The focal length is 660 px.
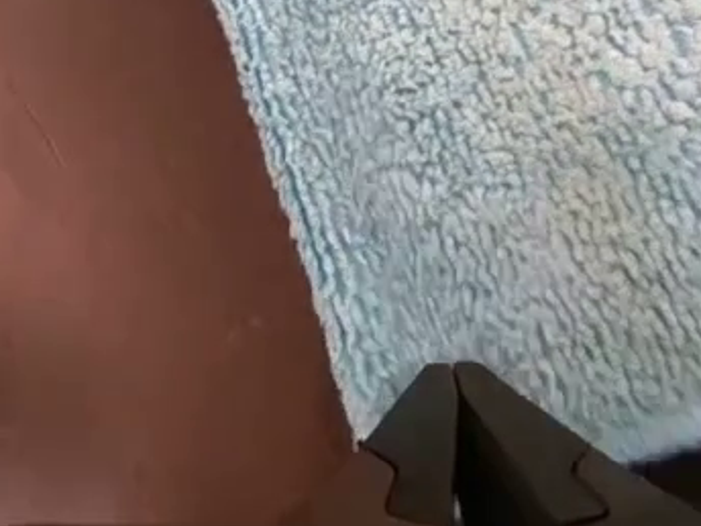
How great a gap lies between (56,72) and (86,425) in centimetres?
7.8

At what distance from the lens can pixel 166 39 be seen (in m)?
0.142

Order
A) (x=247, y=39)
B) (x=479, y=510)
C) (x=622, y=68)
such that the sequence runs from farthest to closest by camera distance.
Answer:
(x=247, y=39)
(x=622, y=68)
(x=479, y=510)

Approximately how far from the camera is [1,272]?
15.3 centimetres

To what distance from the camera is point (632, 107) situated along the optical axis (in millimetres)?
102

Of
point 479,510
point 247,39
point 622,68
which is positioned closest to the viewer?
point 479,510

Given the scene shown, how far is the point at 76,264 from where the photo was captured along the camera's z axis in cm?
14.5

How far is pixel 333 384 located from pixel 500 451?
2.06 inches

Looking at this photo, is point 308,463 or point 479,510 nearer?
point 479,510

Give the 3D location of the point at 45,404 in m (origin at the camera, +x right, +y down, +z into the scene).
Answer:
(-0.066, 0.031, 0.145)

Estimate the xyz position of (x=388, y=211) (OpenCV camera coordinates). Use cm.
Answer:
(0.7, -0.9, 11.8)

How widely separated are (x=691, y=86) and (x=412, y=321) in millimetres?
58

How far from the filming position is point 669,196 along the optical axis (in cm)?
9.9

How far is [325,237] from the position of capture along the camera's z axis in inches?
4.86

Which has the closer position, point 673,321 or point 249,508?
point 673,321

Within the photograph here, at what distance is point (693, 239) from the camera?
0.097 m

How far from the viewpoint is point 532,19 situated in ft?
0.362

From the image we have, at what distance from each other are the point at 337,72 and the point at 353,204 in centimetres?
2.6

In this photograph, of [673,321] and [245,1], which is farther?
[245,1]

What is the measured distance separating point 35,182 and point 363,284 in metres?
0.082

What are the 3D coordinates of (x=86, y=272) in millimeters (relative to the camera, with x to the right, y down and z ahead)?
(-56, 2, 144)

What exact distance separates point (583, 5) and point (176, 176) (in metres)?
0.084

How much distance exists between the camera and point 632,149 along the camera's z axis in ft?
0.335
